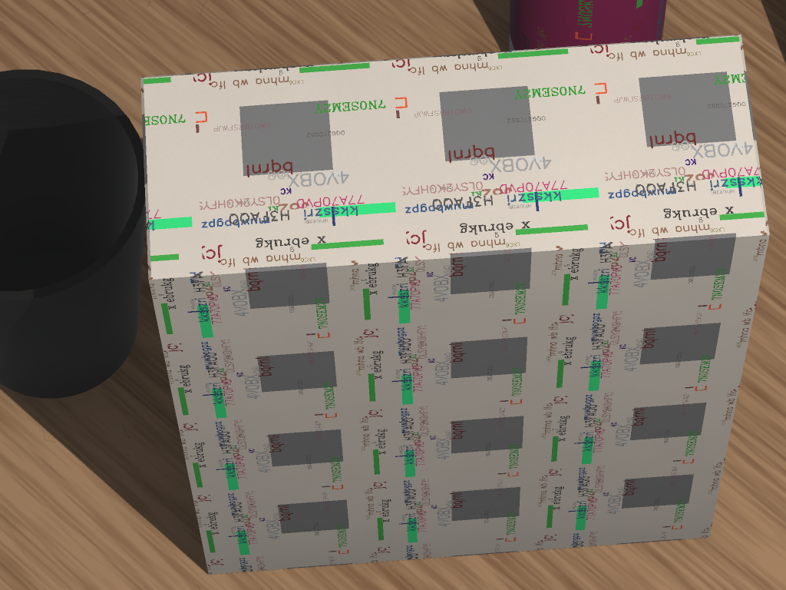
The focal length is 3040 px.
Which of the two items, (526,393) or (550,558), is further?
(550,558)

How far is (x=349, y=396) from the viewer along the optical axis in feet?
2.81

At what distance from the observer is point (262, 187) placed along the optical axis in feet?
2.60

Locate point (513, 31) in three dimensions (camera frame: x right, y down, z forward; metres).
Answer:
(0.041, -0.089, 1.029)

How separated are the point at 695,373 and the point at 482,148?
10.7 cm

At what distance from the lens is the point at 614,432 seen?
89.2cm

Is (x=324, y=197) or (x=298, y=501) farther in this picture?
(x=298, y=501)

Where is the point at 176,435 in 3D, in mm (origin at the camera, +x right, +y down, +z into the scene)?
(-71, 46, 992)

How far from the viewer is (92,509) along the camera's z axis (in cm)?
98.2

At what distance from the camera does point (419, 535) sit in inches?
37.53

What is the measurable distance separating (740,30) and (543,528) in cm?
20.7

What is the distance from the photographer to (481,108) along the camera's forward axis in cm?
80.1

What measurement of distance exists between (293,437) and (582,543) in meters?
0.13

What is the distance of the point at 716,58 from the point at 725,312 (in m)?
0.07

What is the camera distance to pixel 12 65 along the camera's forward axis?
105.6 centimetres

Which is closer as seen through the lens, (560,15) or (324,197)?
(324,197)

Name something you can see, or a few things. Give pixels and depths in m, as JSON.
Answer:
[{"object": "box", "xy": [454, 297], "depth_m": 0.804}]

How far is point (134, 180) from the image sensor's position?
940mm
